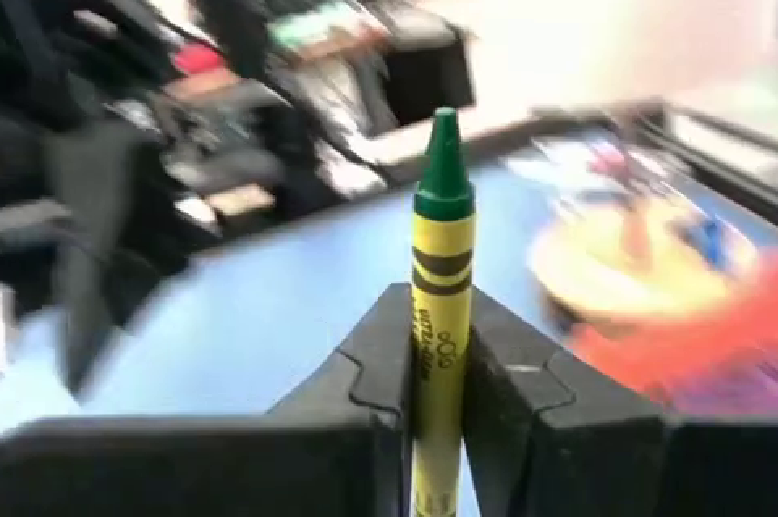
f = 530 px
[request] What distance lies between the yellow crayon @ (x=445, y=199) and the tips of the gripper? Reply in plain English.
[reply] I'd put it at 4.5 cm.
